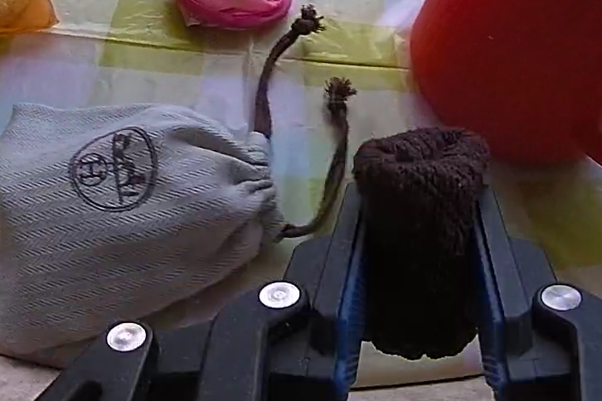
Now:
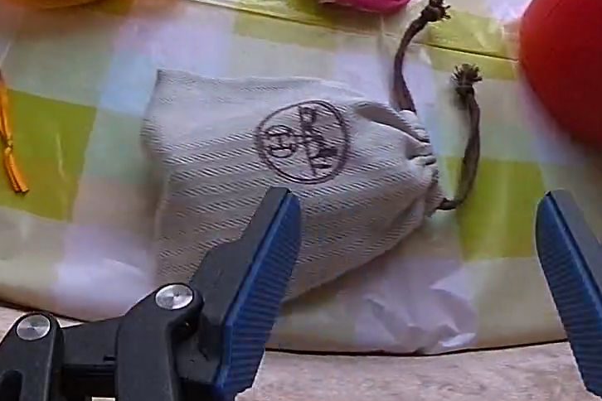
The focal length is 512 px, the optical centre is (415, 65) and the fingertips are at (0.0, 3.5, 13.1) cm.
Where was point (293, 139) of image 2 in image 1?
[104, 167]
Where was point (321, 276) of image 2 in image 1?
[142, 306]
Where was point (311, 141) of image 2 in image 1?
[121, 168]
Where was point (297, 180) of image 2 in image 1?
[104, 208]
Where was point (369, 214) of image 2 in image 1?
[177, 243]
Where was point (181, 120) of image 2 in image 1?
[18, 152]
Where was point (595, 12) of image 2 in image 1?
[479, 4]
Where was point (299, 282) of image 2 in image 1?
[119, 313]
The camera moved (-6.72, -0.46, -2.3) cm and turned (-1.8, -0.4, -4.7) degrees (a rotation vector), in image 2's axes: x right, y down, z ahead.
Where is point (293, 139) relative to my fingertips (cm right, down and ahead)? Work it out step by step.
Match in image 1: (104, 167)
Lens distortion: too large to triangulate
Depth ≈ 17.9 cm
Right of the camera ≈ -4.4 cm
Down from the camera ≈ 2.7 cm
From the fingertips = (right, down, depth) - fingertips = (-4.4, 2.7, 17.9) - (0.0, 3.5, 13.1) = (-4.4, -0.8, 4.8) cm
Between the fingers? no
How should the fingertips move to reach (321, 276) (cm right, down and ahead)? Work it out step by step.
Match in image 1: (142, 306)
Lens distortion: too large to triangulate
Depth ≈ 17.4 cm
Right of the camera ≈ -3.4 cm
Down from the camera ≈ 7.7 cm
From the fingertips = (right, down, depth) - fingertips = (-3.4, 7.7, 17.4) - (0.0, 3.5, 13.1) = (-3.4, 4.2, 4.3) cm
Between the fingers? no
